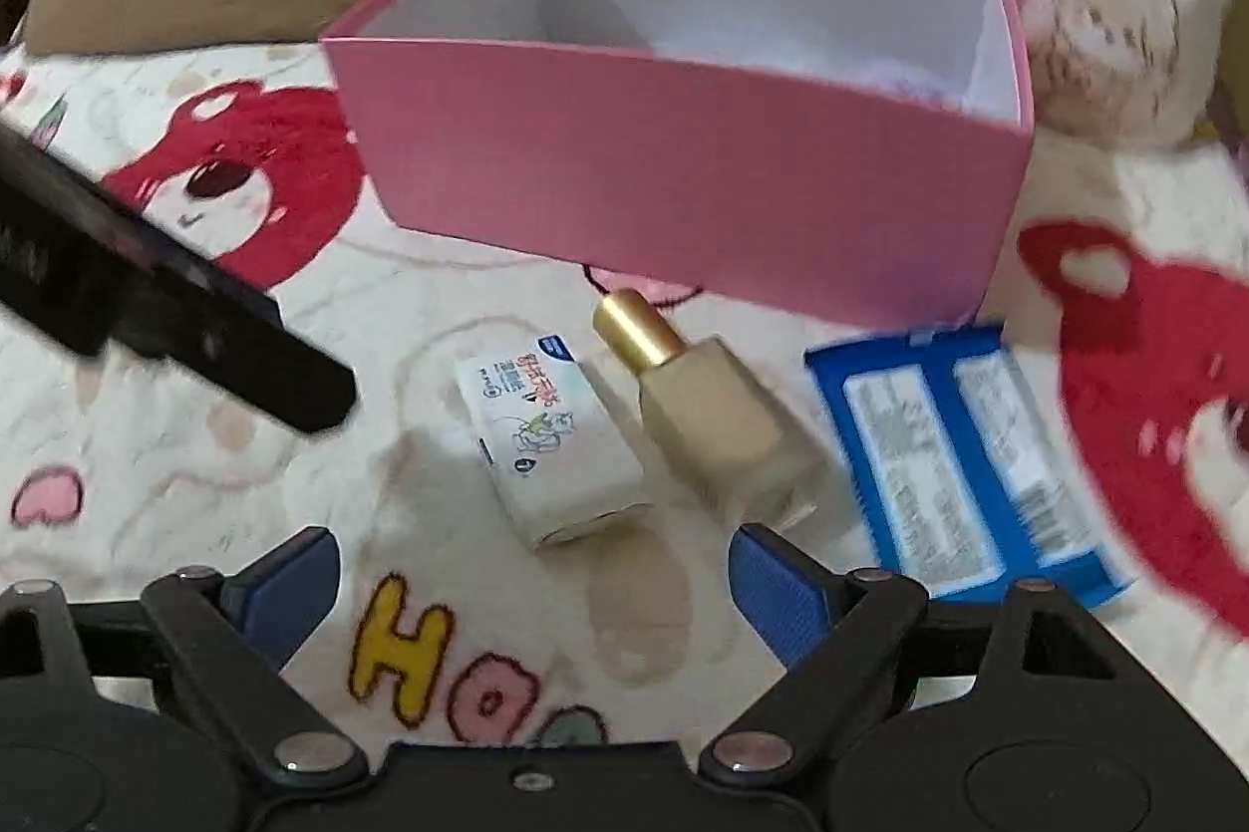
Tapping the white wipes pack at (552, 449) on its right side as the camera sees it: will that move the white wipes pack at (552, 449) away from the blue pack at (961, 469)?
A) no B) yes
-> B
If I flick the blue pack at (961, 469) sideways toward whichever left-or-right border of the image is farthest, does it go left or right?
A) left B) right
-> A
